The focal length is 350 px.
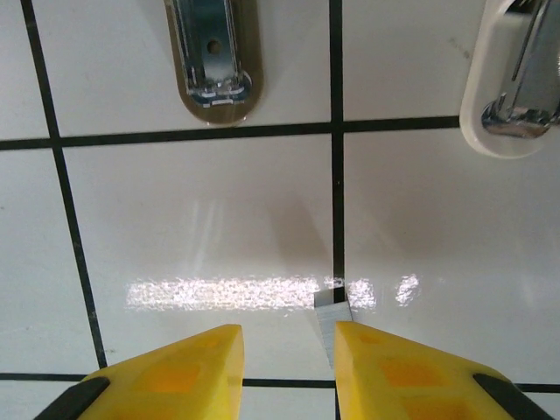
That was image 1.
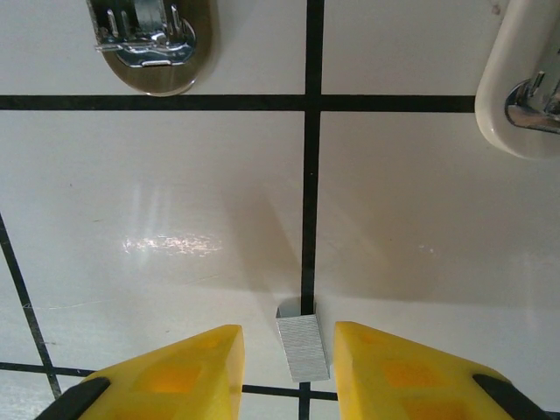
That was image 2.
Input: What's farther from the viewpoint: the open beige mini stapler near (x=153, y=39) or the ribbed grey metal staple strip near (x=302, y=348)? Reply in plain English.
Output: That would be the ribbed grey metal staple strip.
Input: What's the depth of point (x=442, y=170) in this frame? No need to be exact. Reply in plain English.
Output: The depth is 9 centimeters.
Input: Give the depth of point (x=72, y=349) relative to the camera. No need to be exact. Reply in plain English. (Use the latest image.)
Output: About 13 centimeters from the camera.
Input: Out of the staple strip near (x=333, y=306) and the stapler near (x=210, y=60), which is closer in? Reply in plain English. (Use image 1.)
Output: the stapler
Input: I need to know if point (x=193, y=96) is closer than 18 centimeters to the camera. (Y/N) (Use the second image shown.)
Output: Y
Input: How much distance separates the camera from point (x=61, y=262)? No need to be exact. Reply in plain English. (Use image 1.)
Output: 14 centimeters or so.
